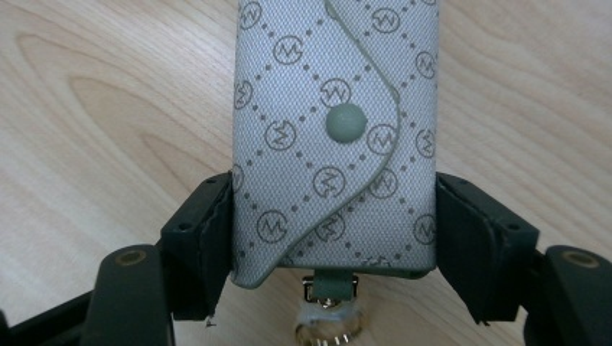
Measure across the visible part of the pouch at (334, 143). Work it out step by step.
Physical size: about 5.5 cm
Endpoints: (234, 142), (433, 145)
Size in pixels = sqrt((433 - 234)^2 + (145 - 142)^2) = 199 px
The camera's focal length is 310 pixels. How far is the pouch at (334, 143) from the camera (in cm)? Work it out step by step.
Depth = focal length * physical size / size in pixels = 310 * 5.5 / 199 = 8.6 cm
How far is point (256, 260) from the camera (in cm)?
8.5
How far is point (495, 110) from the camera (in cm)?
13.4
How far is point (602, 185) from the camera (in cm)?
13.3
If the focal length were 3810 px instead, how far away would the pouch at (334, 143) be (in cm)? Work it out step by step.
Depth = focal length * physical size / size in pixels = 3810 * 5.5 / 199 = 105.3 cm
